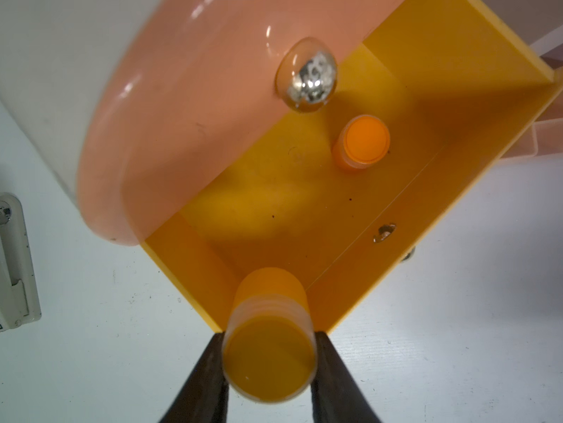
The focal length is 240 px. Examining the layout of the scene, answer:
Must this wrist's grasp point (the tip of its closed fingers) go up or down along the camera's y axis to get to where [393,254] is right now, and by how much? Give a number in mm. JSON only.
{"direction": "up", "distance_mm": 27}

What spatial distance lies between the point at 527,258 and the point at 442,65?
0.276 metres

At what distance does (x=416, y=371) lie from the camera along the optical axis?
11.73 inches

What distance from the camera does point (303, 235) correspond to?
0.654ft

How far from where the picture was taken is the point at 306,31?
0.078m

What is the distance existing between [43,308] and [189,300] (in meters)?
0.311

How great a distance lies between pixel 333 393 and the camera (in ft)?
0.220

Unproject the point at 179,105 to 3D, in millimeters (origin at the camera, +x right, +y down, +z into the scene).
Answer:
(-28, -27, 63)

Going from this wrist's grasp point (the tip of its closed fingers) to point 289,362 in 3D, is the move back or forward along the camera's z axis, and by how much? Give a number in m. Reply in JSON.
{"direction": "back", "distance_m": 0.025}

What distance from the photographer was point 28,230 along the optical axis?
290 millimetres

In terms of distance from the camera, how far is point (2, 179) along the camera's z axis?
11.42 inches

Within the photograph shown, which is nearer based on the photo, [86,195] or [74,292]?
[86,195]

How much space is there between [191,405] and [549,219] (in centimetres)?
42.8

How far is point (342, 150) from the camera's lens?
0.173 meters

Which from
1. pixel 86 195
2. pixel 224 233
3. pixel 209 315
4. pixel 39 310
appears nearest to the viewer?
pixel 86 195

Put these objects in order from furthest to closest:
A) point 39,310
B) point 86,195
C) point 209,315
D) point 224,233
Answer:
point 39,310 > point 224,233 > point 209,315 > point 86,195

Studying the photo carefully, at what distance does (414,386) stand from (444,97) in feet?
1.000

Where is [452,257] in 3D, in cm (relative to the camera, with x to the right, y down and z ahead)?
(20.9, 5.2, 30.0)

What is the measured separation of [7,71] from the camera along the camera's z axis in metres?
0.065

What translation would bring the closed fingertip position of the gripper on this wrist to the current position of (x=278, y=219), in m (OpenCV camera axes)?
(0.000, -0.043, 0.103)

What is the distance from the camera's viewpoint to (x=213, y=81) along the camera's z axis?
0.065 m

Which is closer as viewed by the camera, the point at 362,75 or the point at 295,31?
the point at 295,31

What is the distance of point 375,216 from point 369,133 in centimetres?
6.6

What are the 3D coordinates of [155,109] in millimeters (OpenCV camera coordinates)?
(-32, -24, 59)

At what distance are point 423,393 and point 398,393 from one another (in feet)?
0.096

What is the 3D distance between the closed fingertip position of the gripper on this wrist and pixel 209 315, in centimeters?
4.5

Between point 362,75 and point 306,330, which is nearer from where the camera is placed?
point 306,330
